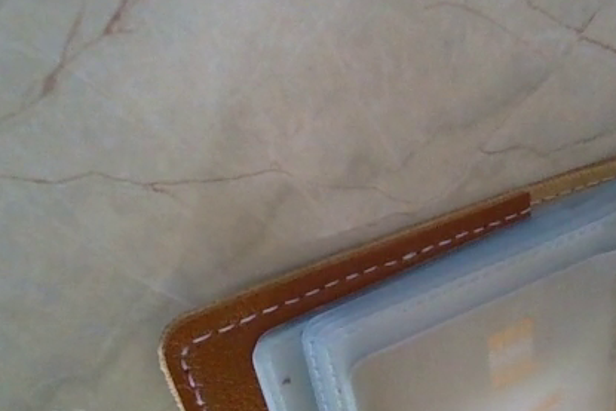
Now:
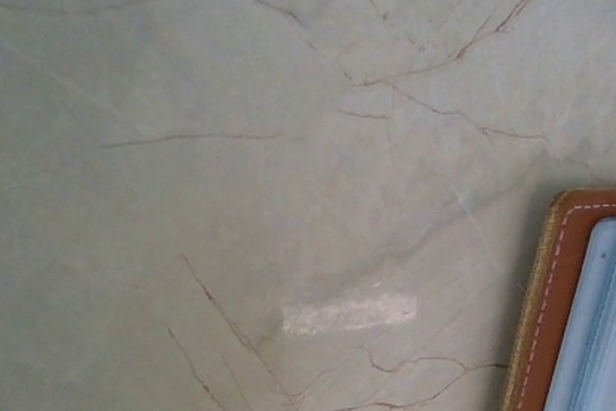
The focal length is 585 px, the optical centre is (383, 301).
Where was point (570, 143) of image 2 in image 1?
[331, 165]
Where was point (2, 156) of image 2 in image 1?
out of view
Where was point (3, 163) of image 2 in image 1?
out of view
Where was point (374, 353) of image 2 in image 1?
out of view
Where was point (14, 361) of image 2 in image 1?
out of view
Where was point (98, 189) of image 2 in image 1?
out of view
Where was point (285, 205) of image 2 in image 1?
out of view
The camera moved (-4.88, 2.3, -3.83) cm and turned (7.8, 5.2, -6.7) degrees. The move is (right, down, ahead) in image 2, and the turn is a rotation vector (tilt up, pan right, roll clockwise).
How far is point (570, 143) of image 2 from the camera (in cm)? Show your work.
Same point in image 1: (331, 165)
Lens distortion: small
With the camera's turn undone = (331, 165) rotated by (-7.8, -5.2, 6.7) degrees = (290, 238)
Parallax in x = 290 - 570 = -280 px
Pixels from centre = 290 - 383 = -93 px
Depth = (focal length * move right - pixels from centre * move ahead) / parallax = (585 * (-4.88) - (-93) * (-3.83)) / (-280) = (-2854.8 - 356.19) / (-280) = -3210.99 / (-280) = 11.5 cm
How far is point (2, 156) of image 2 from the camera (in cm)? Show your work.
Same point in image 1: out of view, so can't triangulate
Depth: about 7.1 cm
